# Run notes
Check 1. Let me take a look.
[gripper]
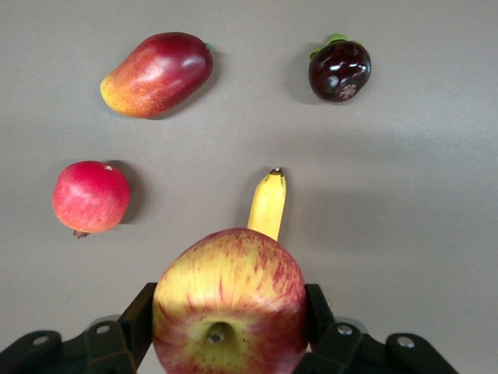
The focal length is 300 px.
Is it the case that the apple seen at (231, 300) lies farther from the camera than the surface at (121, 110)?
No
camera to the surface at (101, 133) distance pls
Along the camera's viewing axis, the surface at (101, 133) is 35.9 cm out.
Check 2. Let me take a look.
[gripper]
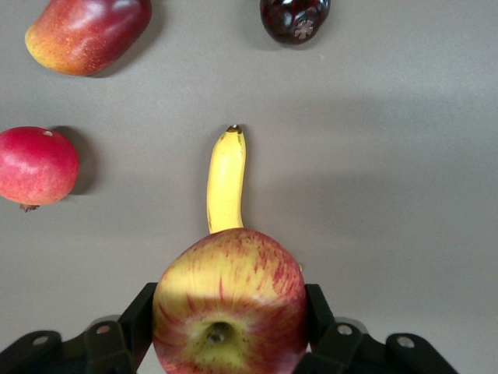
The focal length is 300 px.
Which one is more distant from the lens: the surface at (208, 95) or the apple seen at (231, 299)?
Between the surface at (208, 95) and the apple seen at (231, 299), the one lying at greater depth is the surface at (208, 95).
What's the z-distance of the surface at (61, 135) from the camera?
The camera depth at the surface at (61, 135) is 31.1 cm.
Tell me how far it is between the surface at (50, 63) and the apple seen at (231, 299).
As the crow flies, the surface at (50, 63) to the apple seen at (231, 299) is 28.4 cm.
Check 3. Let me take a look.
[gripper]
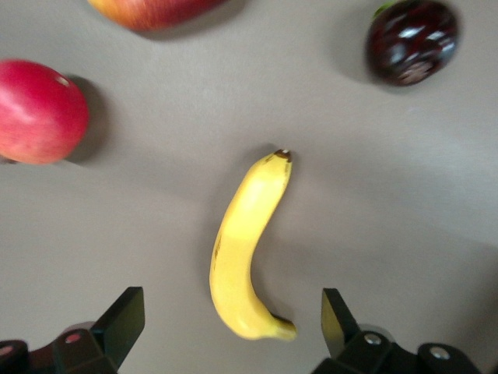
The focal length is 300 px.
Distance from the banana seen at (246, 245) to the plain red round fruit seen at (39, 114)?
A string stretched from the plain red round fruit seen at (39, 114) to the banana seen at (246, 245) would measure 18.7 cm.
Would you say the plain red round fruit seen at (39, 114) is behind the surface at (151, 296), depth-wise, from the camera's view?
No
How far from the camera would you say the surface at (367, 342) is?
The picture puts the surface at (367, 342) at a depth of 10.3 cm.
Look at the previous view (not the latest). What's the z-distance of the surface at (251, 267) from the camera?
The camera depth at the surface at (251, 267) is 12.1 cm.
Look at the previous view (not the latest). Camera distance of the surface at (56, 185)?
The range from the camera to the surface at (56, 185) is 29.4 cm.
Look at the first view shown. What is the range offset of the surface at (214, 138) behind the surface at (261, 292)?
Depth-wise, the surface at (214, 138) exceeds the surface at (261, 292) by 23.9 cm.
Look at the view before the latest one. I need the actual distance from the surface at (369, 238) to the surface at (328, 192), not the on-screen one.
distance from the surface at (369, 238) to the surface at (328, 192) is roughly 8.0 cm
